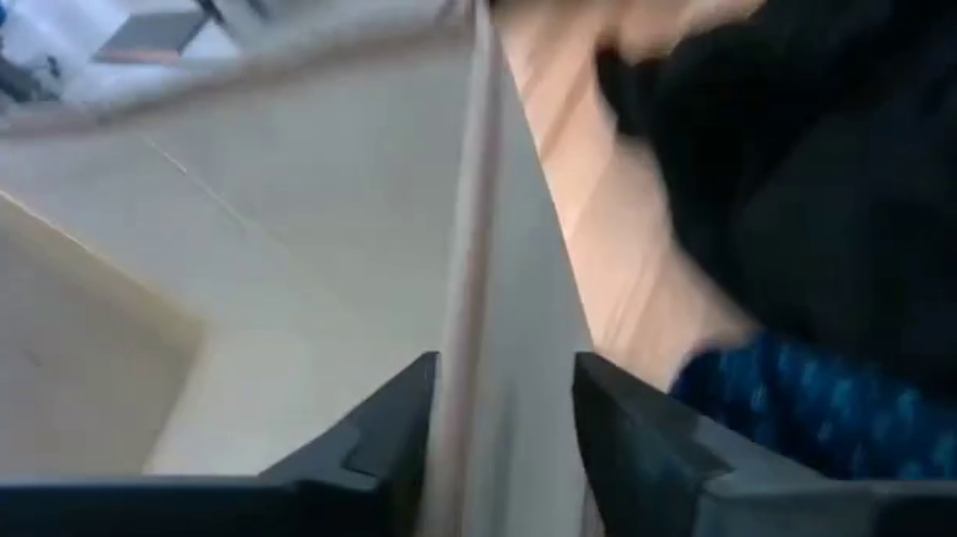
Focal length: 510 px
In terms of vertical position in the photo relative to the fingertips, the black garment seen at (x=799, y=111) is further up.
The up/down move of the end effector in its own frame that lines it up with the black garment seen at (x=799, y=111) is 53 mm up.
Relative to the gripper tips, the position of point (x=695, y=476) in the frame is lower.
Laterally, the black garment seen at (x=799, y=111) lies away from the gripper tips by 162 mm to the right.
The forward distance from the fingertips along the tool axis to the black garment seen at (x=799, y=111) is 184 mm.
